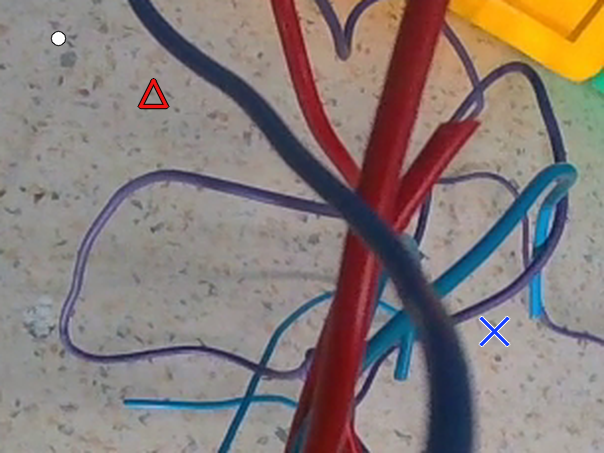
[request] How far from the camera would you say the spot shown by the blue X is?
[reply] I'd say 25.4 centimeters.
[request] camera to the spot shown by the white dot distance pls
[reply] I'd estimate 20.8 centimeters.
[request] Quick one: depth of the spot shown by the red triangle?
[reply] About 21.8 centimeters from the camera.
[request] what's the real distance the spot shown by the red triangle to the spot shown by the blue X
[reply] Close to 13.2 centimeters.
